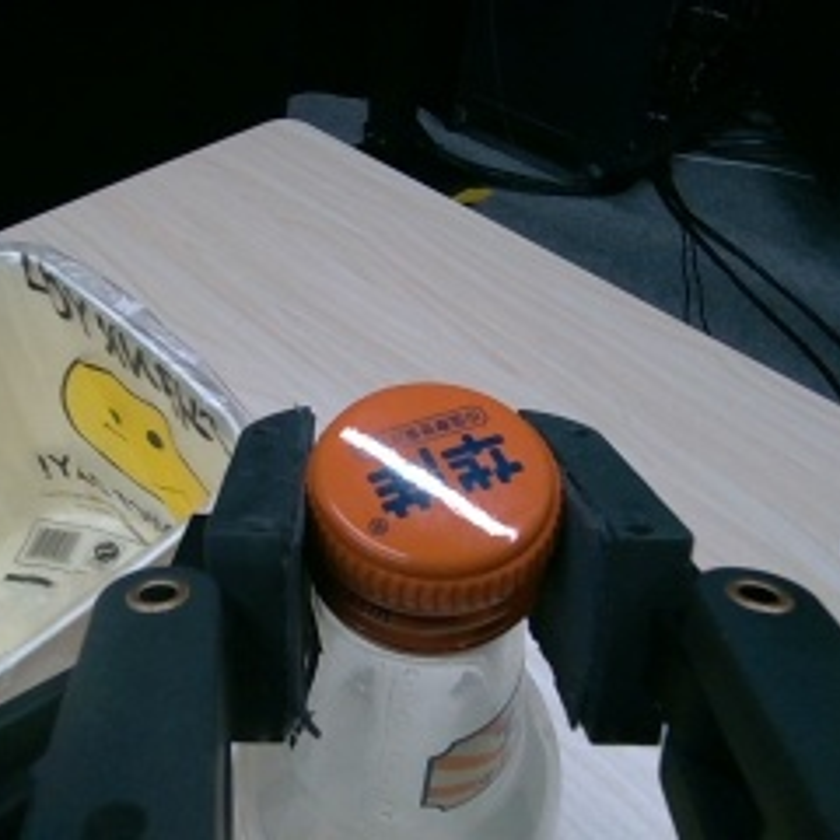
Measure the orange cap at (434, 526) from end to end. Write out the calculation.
Actual span: about 3.2 cm
Edges: (434, 383), (434, 649)
Span in pixels = 649 - 383 = 266 px
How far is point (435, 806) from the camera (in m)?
0.092
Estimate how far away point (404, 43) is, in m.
1.489
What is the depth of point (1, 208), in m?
1.319
